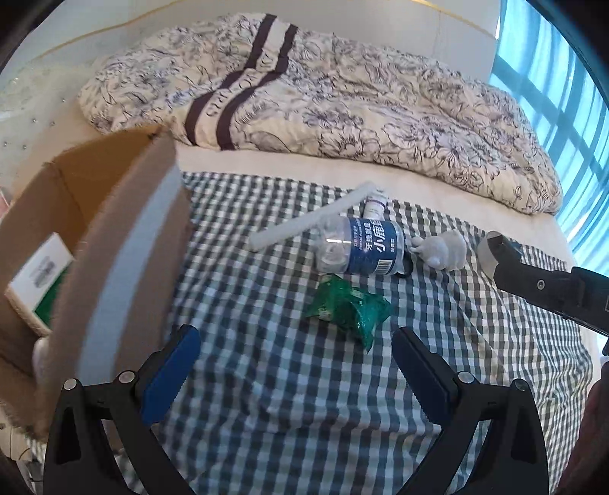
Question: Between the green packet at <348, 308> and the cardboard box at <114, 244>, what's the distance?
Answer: 193 mm

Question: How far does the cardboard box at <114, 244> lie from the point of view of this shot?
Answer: 116 mm

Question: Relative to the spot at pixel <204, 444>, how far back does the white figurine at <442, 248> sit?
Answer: 102 mm

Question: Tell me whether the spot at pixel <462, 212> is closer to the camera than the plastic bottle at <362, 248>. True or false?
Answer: false

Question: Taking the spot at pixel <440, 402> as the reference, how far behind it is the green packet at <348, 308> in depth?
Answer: 146 mm

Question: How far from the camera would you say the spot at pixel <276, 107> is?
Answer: 408 mm

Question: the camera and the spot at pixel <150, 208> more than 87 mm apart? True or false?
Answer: true

